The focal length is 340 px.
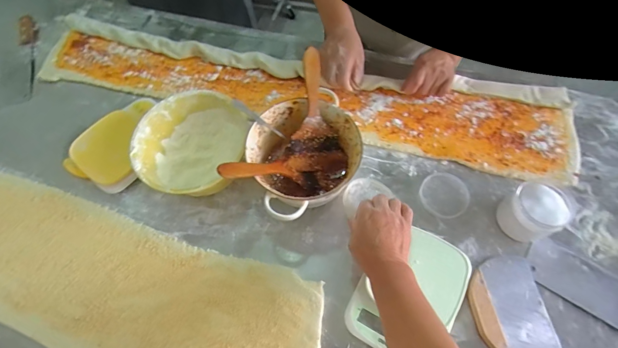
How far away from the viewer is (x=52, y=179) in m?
0.687

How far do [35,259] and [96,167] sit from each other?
0.186 meters

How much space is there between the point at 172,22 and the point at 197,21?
6.7 centimetres

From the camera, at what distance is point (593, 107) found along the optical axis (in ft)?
2.238

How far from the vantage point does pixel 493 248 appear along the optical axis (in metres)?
0.573

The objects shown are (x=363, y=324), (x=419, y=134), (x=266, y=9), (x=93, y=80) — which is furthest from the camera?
(x=266, y=9)

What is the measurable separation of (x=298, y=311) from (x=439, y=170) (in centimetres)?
35.8

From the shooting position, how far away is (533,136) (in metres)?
0.649

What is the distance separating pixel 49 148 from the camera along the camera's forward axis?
711 mm

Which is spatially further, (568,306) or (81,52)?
(81,52)

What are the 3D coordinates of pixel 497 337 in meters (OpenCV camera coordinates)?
(0.275, 0.240, 0.498)

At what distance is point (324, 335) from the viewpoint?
53.2 cm

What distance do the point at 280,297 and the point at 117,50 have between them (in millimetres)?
692

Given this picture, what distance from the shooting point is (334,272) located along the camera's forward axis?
1.863 ft

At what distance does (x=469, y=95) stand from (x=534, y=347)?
1.510ft

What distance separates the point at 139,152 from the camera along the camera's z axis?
60.6 centimetres

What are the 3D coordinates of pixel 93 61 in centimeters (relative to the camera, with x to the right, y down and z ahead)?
(-51.1, -26.7, 80.8)

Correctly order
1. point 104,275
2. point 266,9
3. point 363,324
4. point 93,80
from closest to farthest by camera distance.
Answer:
point 363,324 < point 104,275 < point 93,80 < point 266,9

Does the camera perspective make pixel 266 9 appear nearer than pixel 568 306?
No

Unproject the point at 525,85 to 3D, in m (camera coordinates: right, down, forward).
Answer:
(0.443, -0.181, 0.694)

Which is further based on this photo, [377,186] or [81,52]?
[81,52]

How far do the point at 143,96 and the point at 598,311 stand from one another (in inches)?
36.21

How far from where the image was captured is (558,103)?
0.672 m
